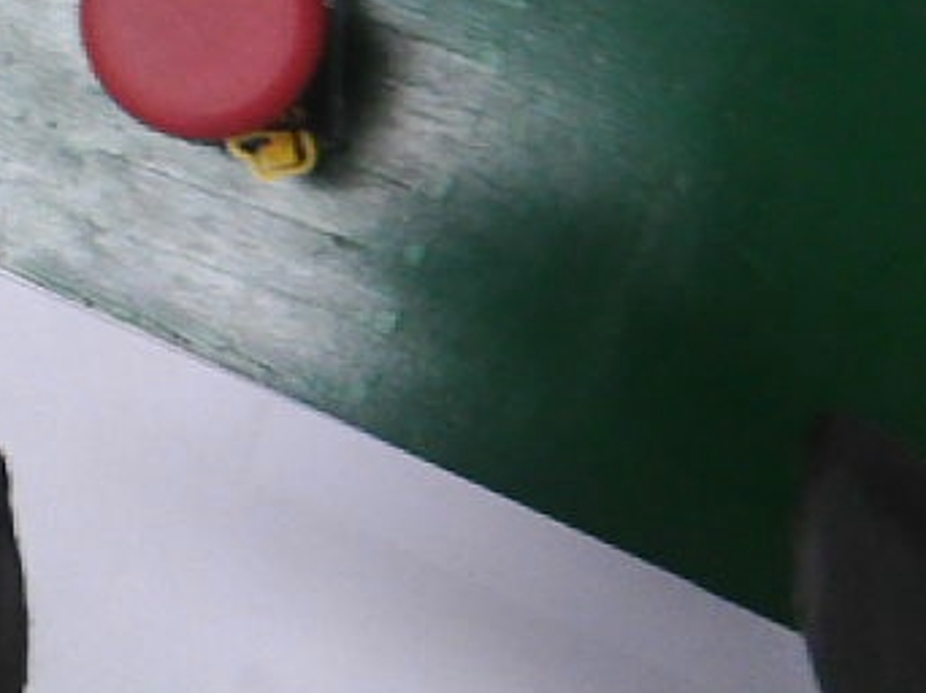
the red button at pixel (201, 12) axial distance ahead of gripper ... 9.3 centimeters
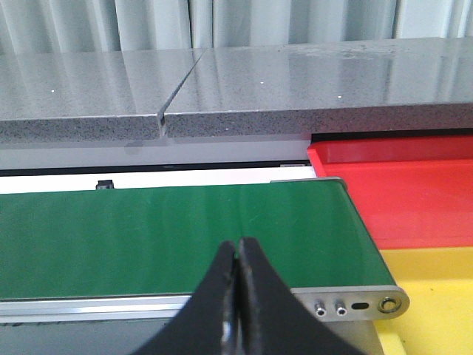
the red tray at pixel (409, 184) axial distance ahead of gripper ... 36.3 centimeters
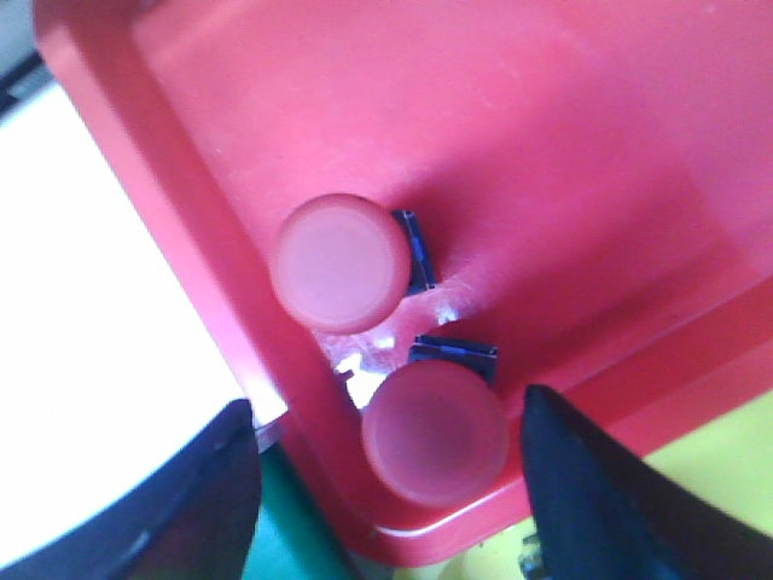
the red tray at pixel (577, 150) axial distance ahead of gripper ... 12.4 centimeters
